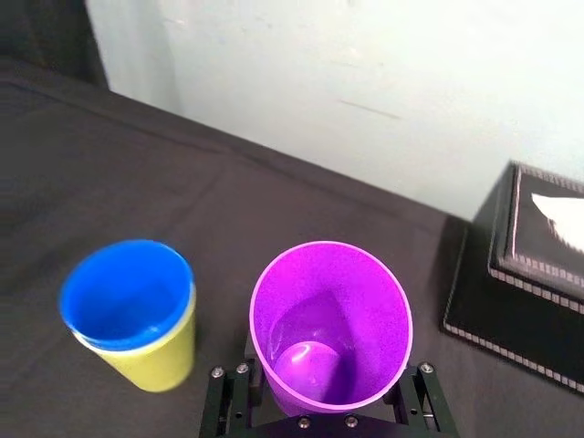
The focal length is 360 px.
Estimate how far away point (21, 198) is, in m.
0.352
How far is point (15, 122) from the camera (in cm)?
43.6
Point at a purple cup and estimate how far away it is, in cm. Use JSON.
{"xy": [329, 324], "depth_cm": 18.7}
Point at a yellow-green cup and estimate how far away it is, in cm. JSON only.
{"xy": [164, 357], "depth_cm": 19.8}
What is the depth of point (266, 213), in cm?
36.8
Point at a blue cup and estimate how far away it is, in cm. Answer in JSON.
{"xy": [127, 297], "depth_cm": 23.1}
